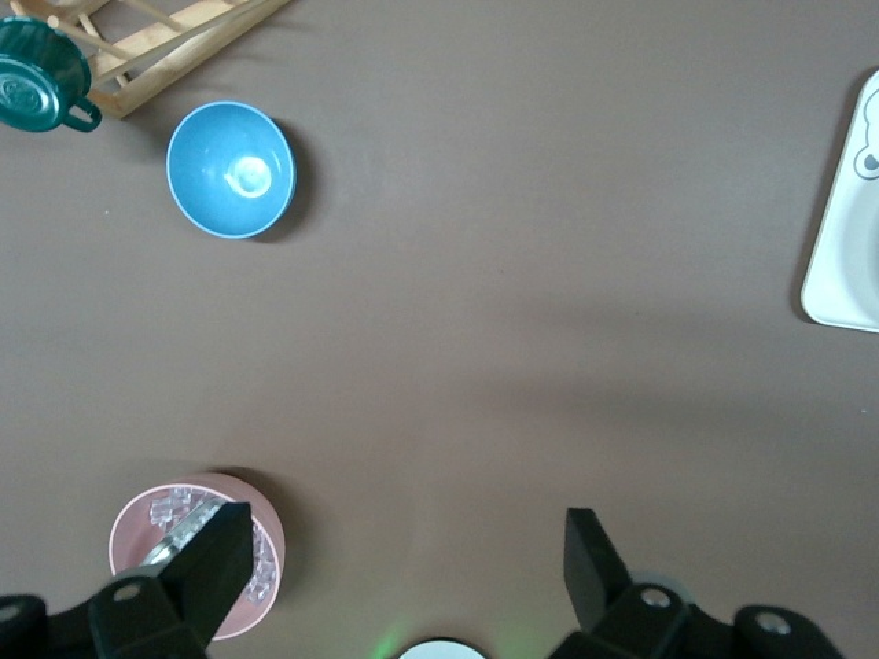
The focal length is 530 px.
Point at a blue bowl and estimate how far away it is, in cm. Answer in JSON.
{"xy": [230, 157], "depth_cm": 57.2}
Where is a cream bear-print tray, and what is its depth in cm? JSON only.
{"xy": [841, 288], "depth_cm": 57.1}
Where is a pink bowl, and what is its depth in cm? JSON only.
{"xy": [135, 536], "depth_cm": 62.5}
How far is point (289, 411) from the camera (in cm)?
64.4
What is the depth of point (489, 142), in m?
0.569
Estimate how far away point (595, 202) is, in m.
0.574
